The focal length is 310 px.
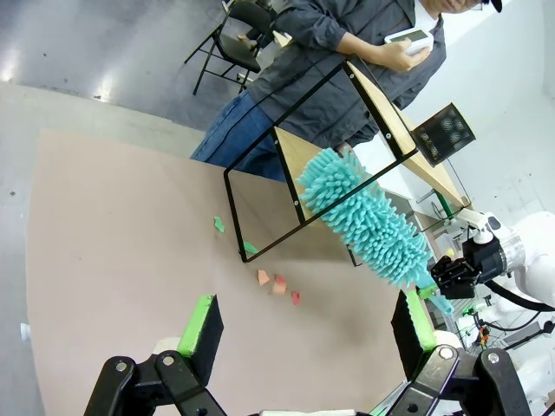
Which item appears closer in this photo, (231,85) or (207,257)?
(207,257)

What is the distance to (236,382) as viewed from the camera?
438 mm

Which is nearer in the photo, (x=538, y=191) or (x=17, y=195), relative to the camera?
(x=17, y=195)

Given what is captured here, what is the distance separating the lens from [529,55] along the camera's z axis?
184.1 cm

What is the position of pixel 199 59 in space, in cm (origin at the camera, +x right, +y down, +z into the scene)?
(-86.7, -170.3, 284.8)

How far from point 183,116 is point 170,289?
207.4cm

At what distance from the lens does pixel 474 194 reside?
102.61 inches

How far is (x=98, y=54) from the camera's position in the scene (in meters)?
1.886

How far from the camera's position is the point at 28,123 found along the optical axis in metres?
1.259

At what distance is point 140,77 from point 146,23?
3.462 feet

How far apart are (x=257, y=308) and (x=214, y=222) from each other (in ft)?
0.602

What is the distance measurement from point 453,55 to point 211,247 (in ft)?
7.887

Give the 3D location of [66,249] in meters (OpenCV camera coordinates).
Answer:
(-0.304, 0.035, 0.364)

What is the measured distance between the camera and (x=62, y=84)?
1.542 meters

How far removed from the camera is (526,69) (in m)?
1.962

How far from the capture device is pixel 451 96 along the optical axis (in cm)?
222.6

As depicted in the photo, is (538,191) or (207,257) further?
(538,191)

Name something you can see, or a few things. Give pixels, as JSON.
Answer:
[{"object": "person", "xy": [316, 78]}]
